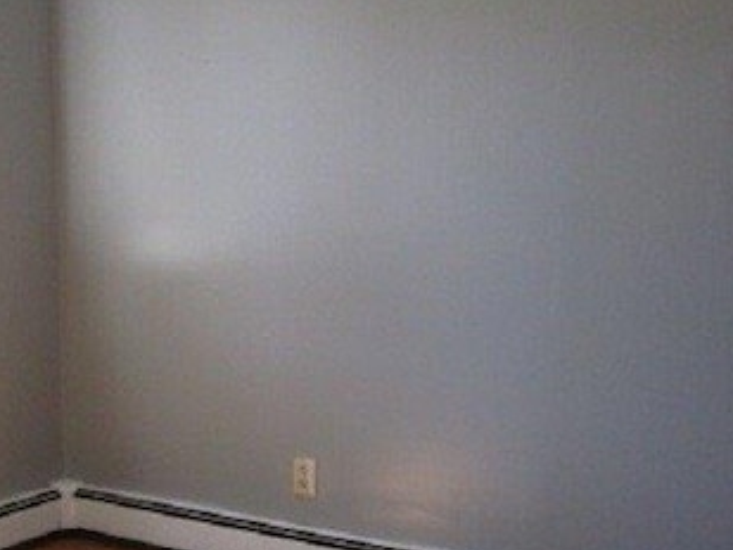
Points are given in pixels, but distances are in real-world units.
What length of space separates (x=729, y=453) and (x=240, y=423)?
153 centimetres

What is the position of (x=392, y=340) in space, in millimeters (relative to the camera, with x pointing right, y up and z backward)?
(78, -199, -3278)

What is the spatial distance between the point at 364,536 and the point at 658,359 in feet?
3.53

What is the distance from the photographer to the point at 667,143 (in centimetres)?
290

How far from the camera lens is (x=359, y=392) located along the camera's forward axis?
3346 millimetres

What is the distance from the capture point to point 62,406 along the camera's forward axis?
3.88m

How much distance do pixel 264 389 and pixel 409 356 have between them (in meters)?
0.54

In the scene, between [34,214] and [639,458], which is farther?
[34,214]

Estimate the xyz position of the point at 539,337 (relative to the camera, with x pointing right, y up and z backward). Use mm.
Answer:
(487, -180, -3084)

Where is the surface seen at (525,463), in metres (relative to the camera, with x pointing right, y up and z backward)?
(0.46, -0.55, -3.12)

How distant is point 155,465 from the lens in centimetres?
372

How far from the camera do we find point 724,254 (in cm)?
286

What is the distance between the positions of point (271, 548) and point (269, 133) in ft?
4.37

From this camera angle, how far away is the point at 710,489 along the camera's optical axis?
291 cm

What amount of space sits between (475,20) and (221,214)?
1017 mm

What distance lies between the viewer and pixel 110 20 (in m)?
3.66

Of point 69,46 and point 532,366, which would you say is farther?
point 69,46

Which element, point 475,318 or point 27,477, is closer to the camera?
point 475,318

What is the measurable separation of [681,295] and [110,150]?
194 cm

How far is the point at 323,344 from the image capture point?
3.39 meters

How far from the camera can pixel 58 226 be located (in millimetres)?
3815
